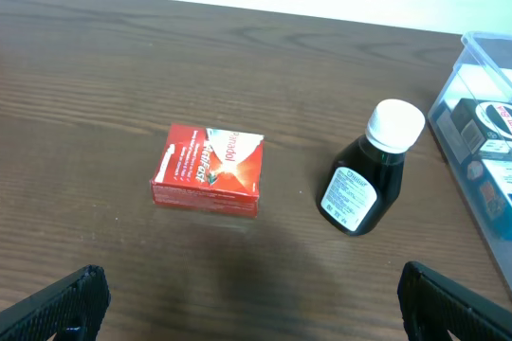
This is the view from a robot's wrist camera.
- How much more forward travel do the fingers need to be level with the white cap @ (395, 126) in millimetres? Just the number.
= 105
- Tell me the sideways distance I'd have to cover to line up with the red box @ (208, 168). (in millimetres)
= 30 left
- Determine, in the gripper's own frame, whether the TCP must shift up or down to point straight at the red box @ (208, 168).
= down
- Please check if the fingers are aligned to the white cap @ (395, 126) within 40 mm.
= nope
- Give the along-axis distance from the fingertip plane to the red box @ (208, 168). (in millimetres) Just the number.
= 154
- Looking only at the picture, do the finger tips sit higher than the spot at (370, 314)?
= yep
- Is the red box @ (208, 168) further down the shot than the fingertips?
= nope
